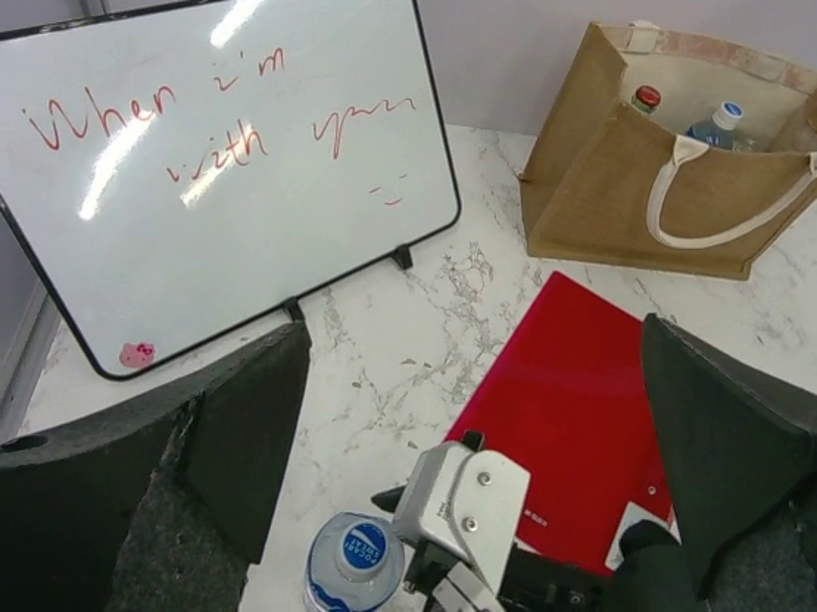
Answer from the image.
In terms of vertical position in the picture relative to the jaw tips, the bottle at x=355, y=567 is further down.
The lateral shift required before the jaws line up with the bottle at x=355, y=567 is 6.9 centimetres to the left.
